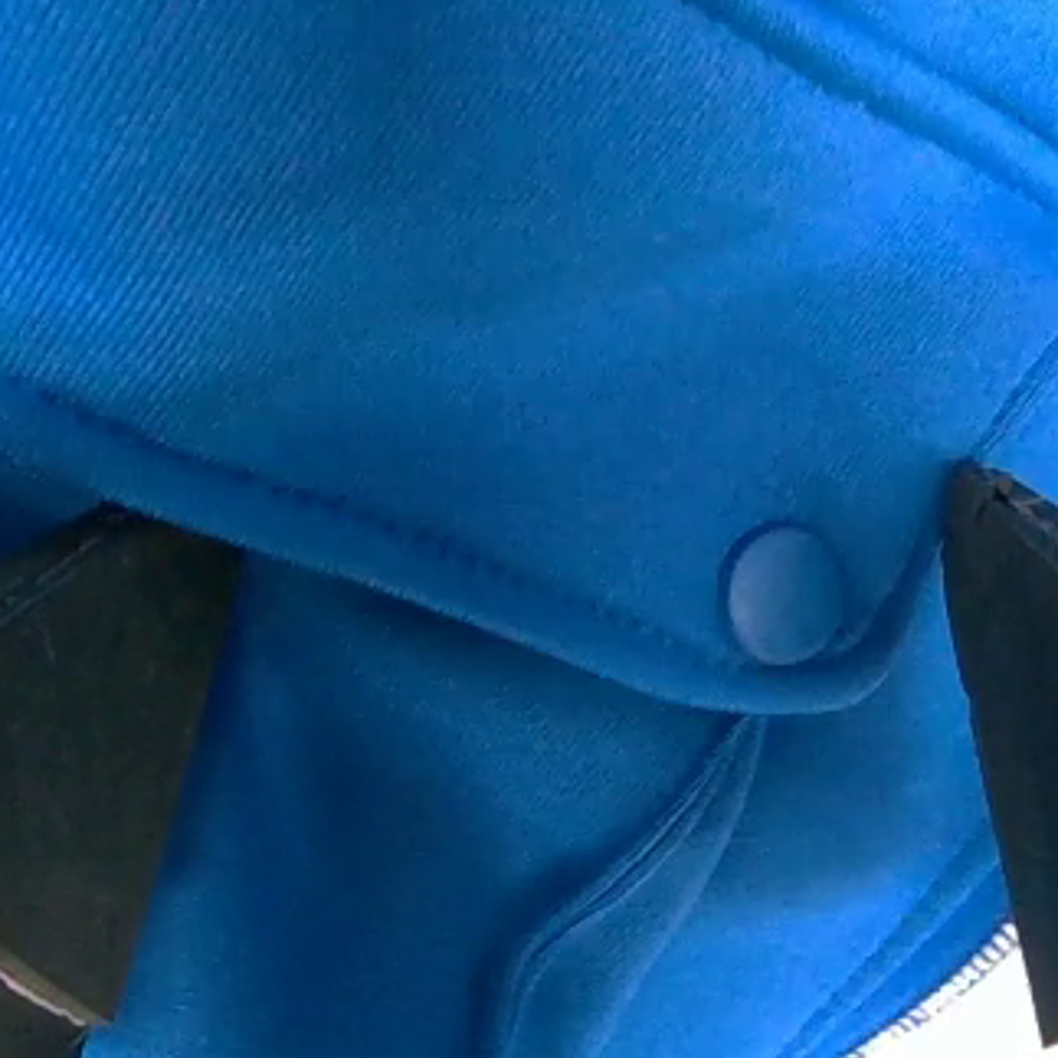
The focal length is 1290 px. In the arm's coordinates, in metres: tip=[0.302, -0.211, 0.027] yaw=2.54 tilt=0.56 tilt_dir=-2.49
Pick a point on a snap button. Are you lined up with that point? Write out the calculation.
Snap button: pixel (787, 591)
Going straight down, the gripper lands at: (581, 494)
Gap right in the picture ≈ 0.019 m
Gap up in the picture ≈ -0.004 m
Picture right, in the arm's axes = (cos(yaw), sin(yaw)) = (cos(2.54), sin(2.54)) = (-0.824, 0.566)
Picture up, in the arm's axes = (-sin(yaw), cos(yaw)) = (-0.566, -0.824)
Move = gap right * picture right + gap up * picture up = 0.019 * (-0.824, 0.566) + (-0.004) * (-0.566, -0.824) = (-0.013, 0.014) m
Goal = tip + move = (0.302, -0.211) + (-0.013, 0.014) = (0.289, -0.197) m
Length of the move = sqrt((-0.013)^2 + 0.014^2) = 0.019 m
Lined up (within 0.02 m)? 0.019 < 0.02, so yes
